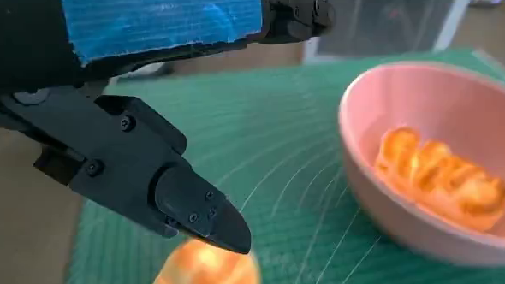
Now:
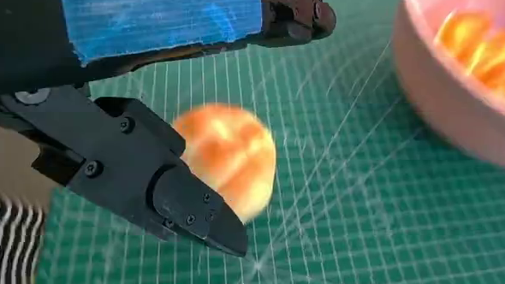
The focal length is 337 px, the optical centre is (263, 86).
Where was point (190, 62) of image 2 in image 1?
hidden
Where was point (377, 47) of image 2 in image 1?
[335, 163]
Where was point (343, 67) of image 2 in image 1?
[310, 185]
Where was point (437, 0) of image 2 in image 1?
[375, 123]
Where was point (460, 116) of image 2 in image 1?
[397, 226]
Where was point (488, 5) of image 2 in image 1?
[415, 121]
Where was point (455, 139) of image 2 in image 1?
[401, 243]
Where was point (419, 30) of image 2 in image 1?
[355, 161]
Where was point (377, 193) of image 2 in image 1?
out of view
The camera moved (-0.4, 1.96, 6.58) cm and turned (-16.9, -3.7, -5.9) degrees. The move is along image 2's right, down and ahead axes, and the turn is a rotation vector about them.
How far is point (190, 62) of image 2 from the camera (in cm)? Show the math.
Match in image 1: hidden, so can't triangulate
Depth ≈ 28.1 cm
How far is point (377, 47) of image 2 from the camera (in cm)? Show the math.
Match in image 1: (335, 163)
Lens distortion: small
With the camera's turn undone = (335, 163) rotated by (16.9, 3.7, 5.9) degrees = (353, 71)
Parallax in x = 353 − 377 = -24 px
Pixels from centre = 353 − 263 = 90 px
Depth = (focal length × move right − pixels from centre × move ahead) ÷ parallax = (337 × (-0.4) − 90 × 6.58) ÷ (-24) = (-134.8 − 592.2) ÷ (-24) = -727 ÷ (-24) = 30.3 cm
